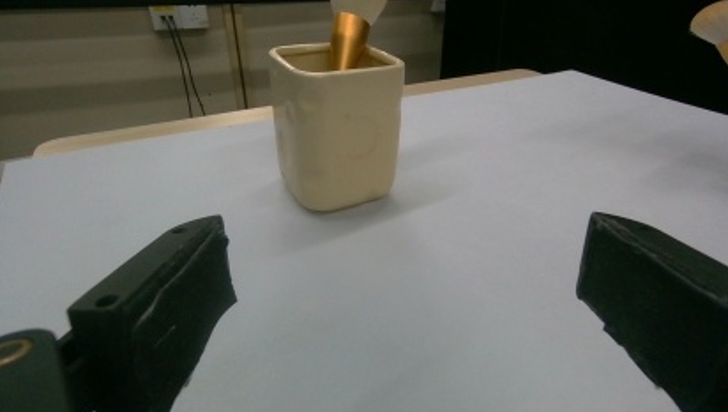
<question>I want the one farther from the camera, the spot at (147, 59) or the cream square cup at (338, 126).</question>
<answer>The spot at (147, 59)</answer>
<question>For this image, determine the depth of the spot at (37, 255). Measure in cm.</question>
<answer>About 25.5 cm</answer>
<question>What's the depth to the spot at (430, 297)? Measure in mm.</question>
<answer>About 234 mm</answer>
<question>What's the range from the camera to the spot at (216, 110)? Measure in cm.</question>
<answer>About 147.1 cm</answer>
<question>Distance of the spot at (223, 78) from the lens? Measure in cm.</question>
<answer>About 143.2 cm</answer>
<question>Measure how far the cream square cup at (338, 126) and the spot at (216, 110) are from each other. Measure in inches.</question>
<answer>About 53.9 in</answer>
